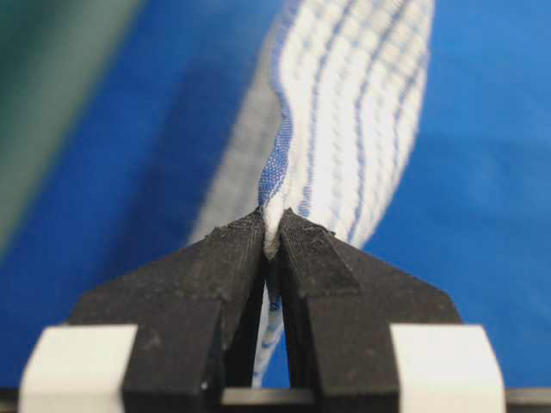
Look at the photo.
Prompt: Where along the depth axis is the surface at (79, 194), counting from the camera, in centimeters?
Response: roughly 39.2 cm

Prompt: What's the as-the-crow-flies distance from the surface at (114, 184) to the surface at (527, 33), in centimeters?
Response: roughly 33.2 cm

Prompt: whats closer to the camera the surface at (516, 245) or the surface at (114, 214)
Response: the surface at (516, 245)

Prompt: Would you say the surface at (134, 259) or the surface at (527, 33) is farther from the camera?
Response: the surface at (527, 33)

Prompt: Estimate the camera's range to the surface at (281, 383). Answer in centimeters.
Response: roughly 30.9 cm

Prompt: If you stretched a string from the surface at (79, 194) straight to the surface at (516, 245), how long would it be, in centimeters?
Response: roughly 29.1 cm

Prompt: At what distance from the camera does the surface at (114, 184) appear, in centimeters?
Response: roughly 39.6 cm

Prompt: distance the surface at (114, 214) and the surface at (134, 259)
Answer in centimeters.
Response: roughly 4.2 cm

